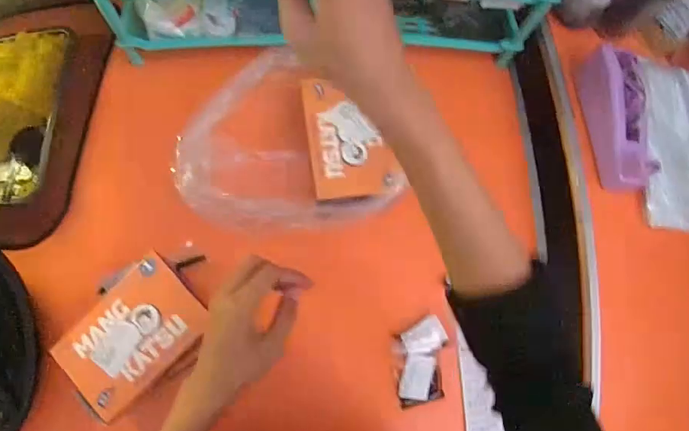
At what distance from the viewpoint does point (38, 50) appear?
597mm

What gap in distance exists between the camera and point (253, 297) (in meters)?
0.398

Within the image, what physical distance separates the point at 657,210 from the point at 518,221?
23.5cm

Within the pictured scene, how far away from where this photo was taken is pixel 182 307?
1.536ft

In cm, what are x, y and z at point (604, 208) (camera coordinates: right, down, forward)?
(36.9, -1.9, 58.9)

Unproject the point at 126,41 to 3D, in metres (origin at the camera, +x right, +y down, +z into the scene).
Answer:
(-0.303, -0.262, 0.593)

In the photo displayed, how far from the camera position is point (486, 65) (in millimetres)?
723

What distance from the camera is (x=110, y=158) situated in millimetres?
633

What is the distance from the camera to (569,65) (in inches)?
24.96

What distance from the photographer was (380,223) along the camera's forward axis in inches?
24.58

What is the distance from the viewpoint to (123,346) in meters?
0.451

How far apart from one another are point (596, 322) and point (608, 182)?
19.2 centimetres

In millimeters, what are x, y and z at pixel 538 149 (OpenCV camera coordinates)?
(549, -194, 1234)

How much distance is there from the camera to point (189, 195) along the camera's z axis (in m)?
0.578
